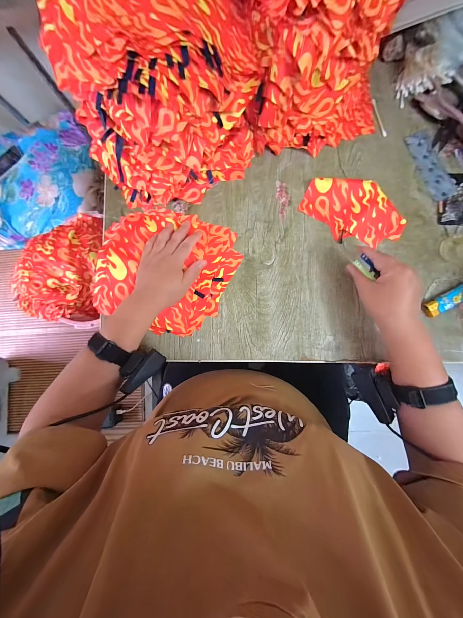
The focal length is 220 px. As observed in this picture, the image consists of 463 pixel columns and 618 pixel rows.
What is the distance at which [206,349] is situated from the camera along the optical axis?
0.375 meters

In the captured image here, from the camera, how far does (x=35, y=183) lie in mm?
702

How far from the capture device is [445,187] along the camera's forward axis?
14.19 inches

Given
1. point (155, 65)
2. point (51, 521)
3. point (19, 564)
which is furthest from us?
point (155, 65)

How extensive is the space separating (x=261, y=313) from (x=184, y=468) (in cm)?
23.8

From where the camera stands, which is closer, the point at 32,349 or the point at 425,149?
the point at 425,149

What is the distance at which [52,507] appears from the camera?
0.555ft

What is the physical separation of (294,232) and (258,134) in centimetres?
17.8

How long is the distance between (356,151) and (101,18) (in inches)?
14.94

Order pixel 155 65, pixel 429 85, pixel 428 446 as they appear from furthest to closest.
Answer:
1. pixel 429 85
2. pixel 428 446
3. pixel 155 65

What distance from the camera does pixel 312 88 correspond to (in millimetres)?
333

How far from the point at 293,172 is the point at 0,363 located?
993 millimetres

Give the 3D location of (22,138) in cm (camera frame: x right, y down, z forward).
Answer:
(-70.7, -57.7, 75.1)

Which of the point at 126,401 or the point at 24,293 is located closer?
the point at 24,293

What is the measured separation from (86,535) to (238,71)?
1.695 ft

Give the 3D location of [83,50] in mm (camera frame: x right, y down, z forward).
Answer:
(-169, -296, 255)

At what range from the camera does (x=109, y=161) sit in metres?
0.395

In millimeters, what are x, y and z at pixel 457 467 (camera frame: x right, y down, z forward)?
(242, 169, 237)

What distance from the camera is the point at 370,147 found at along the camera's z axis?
1.233ft

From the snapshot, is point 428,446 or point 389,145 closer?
point 428,446

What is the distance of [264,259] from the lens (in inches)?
14.88

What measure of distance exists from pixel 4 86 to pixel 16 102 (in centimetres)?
3.9

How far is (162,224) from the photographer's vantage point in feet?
1.264
